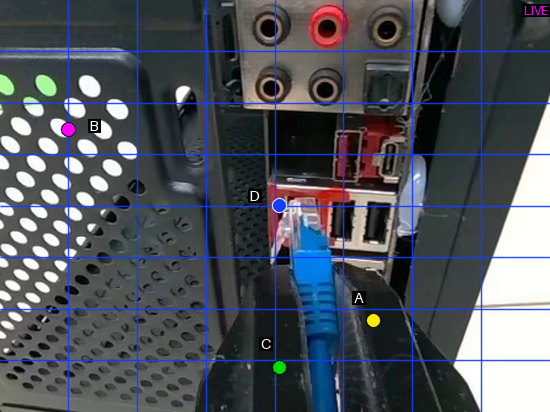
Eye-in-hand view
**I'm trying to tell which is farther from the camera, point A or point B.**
point B

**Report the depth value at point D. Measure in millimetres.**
123 mm

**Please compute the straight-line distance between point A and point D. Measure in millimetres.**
58 mm

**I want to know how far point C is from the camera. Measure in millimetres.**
63 mm

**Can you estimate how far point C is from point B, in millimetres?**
80 mm

